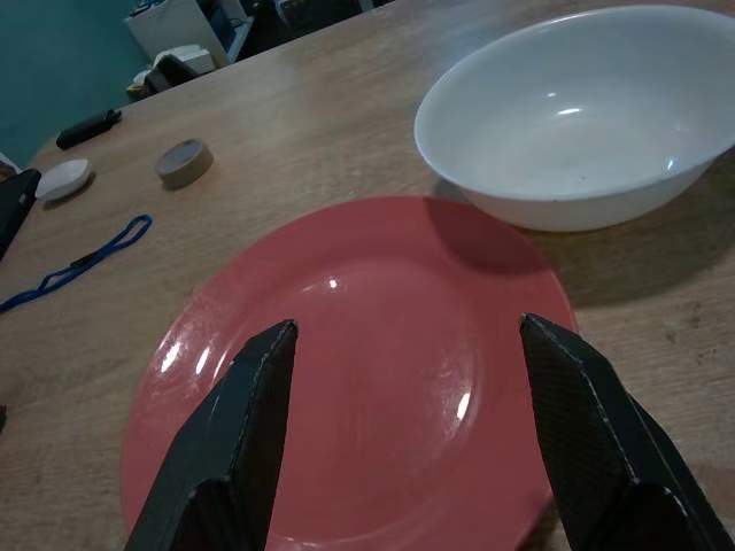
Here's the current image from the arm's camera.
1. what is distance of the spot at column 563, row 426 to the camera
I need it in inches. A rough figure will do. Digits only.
3
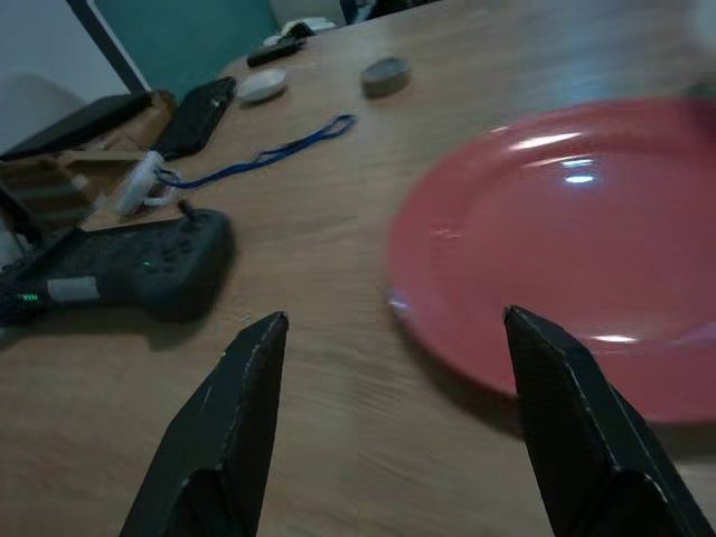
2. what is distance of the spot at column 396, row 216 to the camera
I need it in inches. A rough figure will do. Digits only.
11
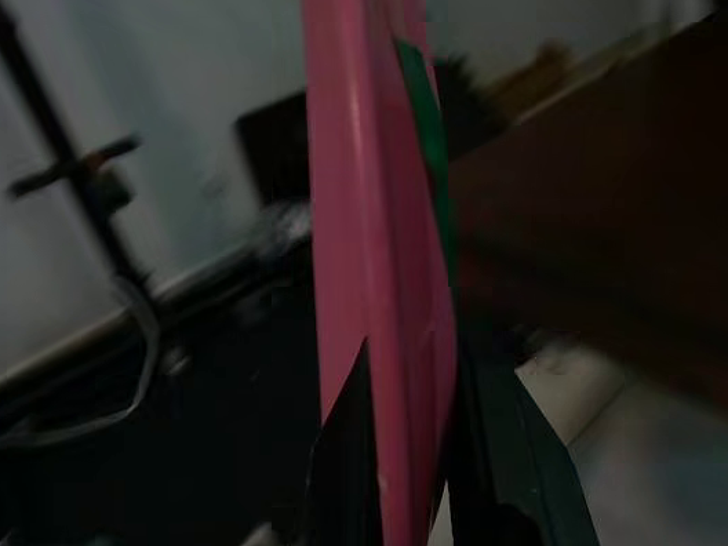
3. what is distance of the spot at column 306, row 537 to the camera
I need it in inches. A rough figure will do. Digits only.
3
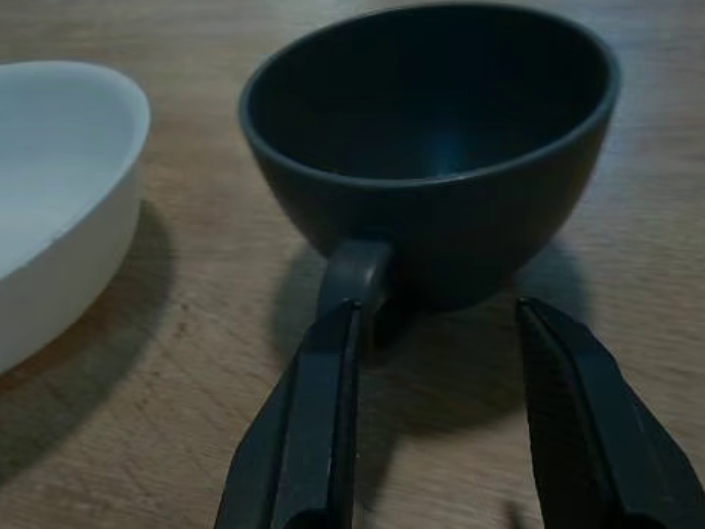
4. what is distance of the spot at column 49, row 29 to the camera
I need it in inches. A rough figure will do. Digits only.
16
